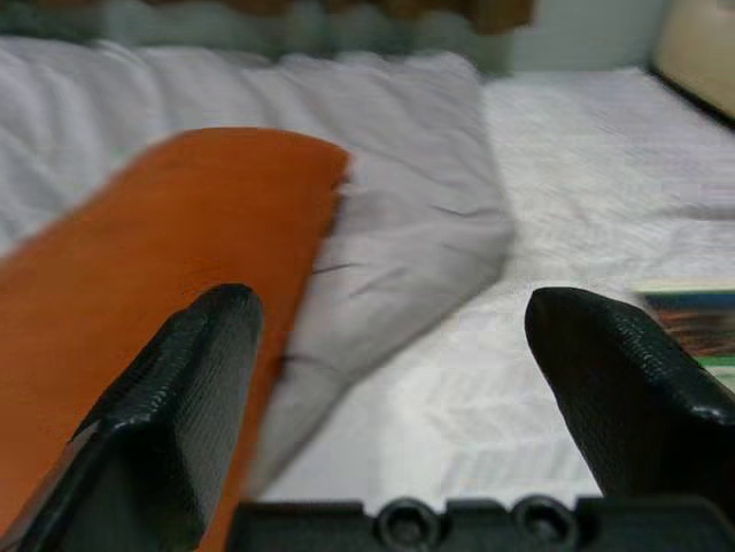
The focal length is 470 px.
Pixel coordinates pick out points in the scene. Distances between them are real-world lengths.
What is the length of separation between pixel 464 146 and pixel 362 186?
18.1cm

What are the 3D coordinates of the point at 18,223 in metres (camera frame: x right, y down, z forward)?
(-0.370, -0.053, 0.496)

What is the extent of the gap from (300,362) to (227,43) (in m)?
0.84

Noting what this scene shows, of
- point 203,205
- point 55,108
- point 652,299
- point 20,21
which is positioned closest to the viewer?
point 203,205

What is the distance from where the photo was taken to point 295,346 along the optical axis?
0.33 meters

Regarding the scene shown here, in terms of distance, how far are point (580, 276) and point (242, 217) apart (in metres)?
0.36

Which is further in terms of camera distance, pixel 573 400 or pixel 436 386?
pixel 436 386

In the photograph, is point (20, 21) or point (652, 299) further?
point (20, 21)

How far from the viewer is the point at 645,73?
0.98m

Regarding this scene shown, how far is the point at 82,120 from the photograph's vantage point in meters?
0.69

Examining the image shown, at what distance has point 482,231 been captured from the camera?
1.528 feet

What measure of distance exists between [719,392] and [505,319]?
1.286 ft

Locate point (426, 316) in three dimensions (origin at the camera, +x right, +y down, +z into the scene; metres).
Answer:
(0.052, 0.038, 0.412)

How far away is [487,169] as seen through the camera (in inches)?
24.93

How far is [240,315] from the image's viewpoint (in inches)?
3.48

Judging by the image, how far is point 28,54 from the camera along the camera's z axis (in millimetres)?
836

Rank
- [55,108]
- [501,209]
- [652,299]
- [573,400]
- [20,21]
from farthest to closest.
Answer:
[20,21]
[55,108]
[501,209]
[652,299]
[573,400]

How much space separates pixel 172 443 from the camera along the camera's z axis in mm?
61

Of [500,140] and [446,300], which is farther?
[500,140]

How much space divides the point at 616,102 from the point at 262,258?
836 mm

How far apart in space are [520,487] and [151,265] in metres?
0.28

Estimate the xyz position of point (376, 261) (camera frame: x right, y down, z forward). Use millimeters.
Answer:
(8, -10, 411)

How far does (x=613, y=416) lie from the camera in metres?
0.07
